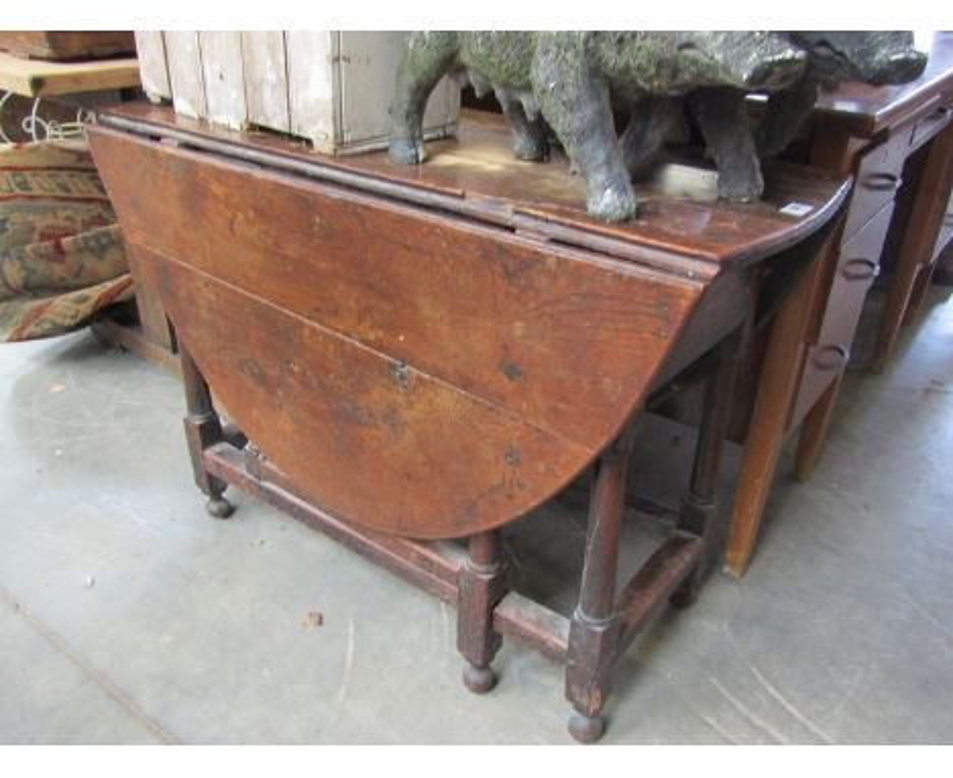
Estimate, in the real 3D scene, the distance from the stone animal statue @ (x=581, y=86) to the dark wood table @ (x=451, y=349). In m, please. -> 0.43
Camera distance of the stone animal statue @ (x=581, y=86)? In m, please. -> 1.78
